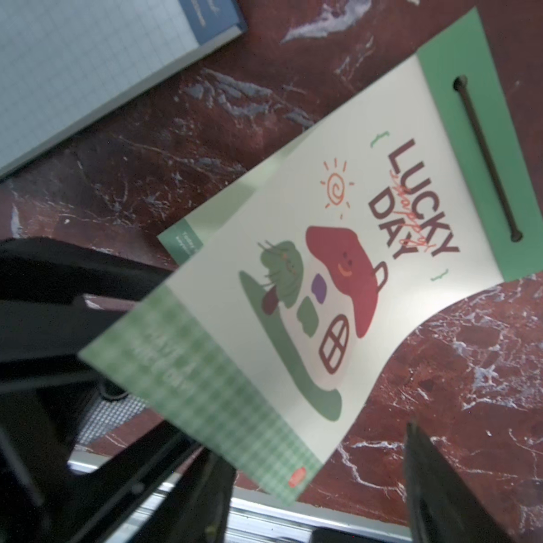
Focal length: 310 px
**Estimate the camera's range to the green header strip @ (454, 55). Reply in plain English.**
From the lens, the green header strip @ (454, 55) is about 3.9 in away.

